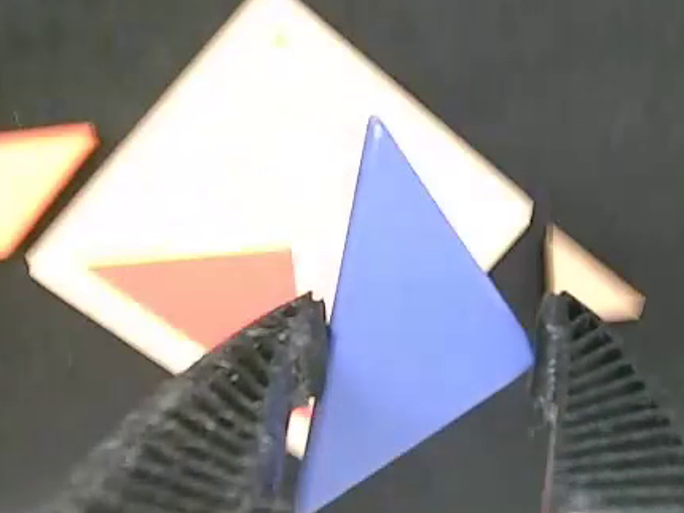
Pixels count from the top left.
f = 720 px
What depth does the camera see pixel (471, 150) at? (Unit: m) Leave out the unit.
0.255

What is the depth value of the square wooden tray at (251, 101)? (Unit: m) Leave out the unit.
0.239

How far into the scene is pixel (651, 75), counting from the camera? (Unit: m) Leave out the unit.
0.258

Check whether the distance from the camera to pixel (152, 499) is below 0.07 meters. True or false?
false

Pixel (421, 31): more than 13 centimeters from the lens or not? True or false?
true

